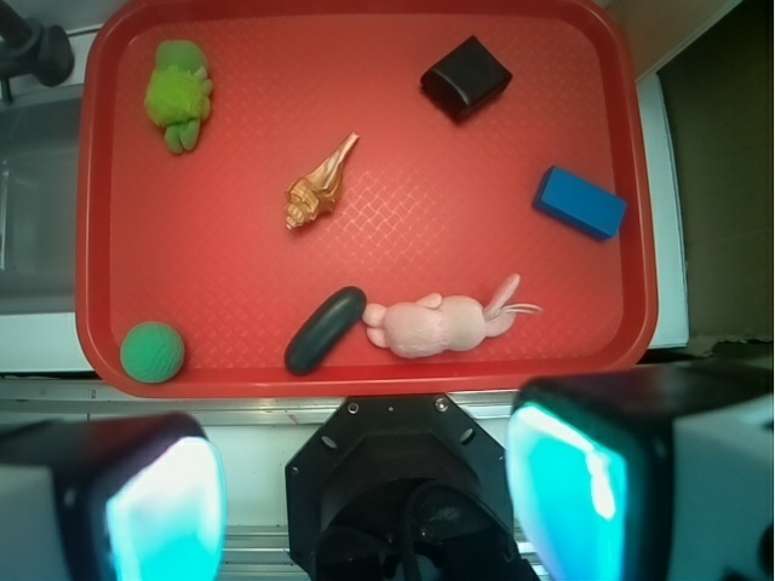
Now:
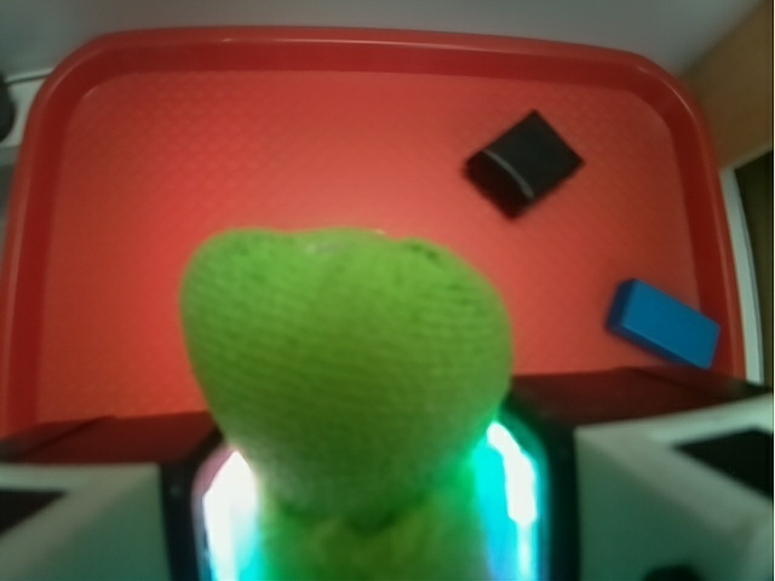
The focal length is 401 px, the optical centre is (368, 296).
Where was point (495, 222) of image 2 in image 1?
[445, 127]
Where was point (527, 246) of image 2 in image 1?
[470, 145]
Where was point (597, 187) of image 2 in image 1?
[530, 97]
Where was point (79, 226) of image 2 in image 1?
[131, 141]
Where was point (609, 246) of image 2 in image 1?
[538, 144]
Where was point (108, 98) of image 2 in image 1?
[148, 44]
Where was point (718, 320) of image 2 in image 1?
[628, 199]
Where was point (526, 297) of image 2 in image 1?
[468, 184]
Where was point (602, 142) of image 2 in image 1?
[536, 61]
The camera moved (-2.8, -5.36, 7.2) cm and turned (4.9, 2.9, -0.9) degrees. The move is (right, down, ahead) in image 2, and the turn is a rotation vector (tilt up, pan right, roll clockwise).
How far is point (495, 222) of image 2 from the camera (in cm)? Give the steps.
Match in image 1: (445, 127)
Lens distortion: small
With the camera's turn undone = (445, 127) rotated by (-4.9, -2.9, 0.9) degrees = (424, 168)
Shift in x = 424 - 495 = -71 px
Pixels from centre = 424 - 368 = 56 px
Depth = (focal length * move right - pixels from centre * move ahead) / shift = (401 * (-2.8) - 56 * 7.2) / (-71) = (-1122.8 - 403.2) / (-71) = -1526 / (-71) = 21.5 cm
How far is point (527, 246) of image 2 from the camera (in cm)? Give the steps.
Match in image 1: (470, 145)
Lens distortion: small
With the camera's turn undone = (470, 145) rotated by (-4.9, -2.9, 0.9) degrees = (448, 186)
Shift in x = 448 - 527 = -79 px
Pixels from centre = 448 - 368 = 80 px
Depth = (focal length * move right - pixels from centre * move ahead) / shift = (401 * (-2.8) - 80 * 7.2) / (-79) = (-1122.8 - 576) / (-79) = -1698.8 / (-79) = 21.5 cm
